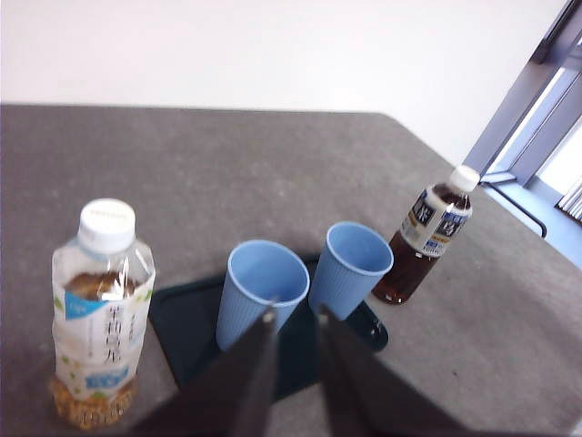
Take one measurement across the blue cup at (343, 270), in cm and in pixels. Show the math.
True size: about 7.2 cm
Endpoints: (318, 262), (378, 281)
Apparent size = sqrt((378 - 318)^2 + (281 - 262)^2) = 63 px
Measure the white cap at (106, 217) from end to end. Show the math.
True size: about 3.4 cm
Endpoints: (106, 198), (106, 253)
Apparent size = 253 - 198 = 55 px
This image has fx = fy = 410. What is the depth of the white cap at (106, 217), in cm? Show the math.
Depth = focal length * true size / apparent size = 410 * 3.4 / 55 = 25.3 cm
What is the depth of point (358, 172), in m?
0.866
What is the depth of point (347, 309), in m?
0.505
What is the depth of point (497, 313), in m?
0.662
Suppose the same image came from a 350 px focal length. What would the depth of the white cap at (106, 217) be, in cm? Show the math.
Depth = focal length * true size / apparent size = 350 * 3.4 / 55 = 21.6 cm
